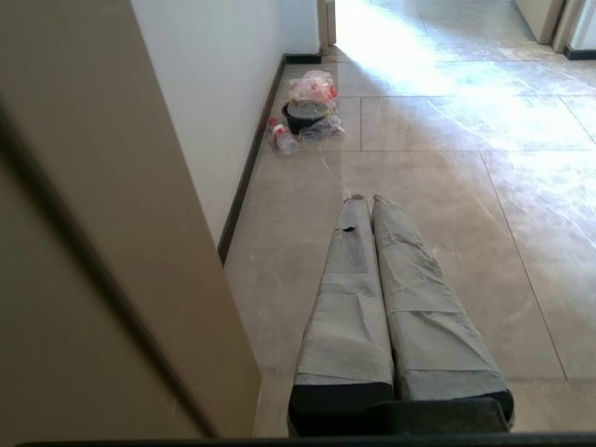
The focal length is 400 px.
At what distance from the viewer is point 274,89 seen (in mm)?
1715

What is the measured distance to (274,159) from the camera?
1.37m

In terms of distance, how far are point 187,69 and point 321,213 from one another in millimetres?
503

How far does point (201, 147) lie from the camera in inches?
36.69

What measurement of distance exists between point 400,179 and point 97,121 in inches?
41.02

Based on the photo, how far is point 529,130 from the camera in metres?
1.37

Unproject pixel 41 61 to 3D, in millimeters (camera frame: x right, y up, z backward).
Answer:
(-144, 92, -245)

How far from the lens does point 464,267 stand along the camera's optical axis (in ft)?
3.13

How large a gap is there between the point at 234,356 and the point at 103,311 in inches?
13.08

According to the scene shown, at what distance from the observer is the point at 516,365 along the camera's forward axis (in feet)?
2.50

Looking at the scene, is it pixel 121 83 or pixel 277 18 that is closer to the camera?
pixel 121 83

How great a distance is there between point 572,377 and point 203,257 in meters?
0.72

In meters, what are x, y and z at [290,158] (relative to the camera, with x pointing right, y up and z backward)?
(-0.022, 0.215, -1.366)

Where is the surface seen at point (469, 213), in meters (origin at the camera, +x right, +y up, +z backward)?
(0.475, 0.027, -1.092)

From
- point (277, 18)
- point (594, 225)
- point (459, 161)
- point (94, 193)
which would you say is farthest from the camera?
point (277, 18)

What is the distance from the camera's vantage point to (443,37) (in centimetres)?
209.0

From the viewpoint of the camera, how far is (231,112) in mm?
1153

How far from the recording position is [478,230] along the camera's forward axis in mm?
1040

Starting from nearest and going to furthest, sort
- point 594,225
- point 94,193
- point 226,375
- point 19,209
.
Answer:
point 19,209 < point 94,193 < point 226,375 < point 594,225

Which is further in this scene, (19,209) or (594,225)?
(594,225)

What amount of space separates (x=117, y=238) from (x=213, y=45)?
0.82 metres

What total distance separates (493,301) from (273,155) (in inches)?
32.77
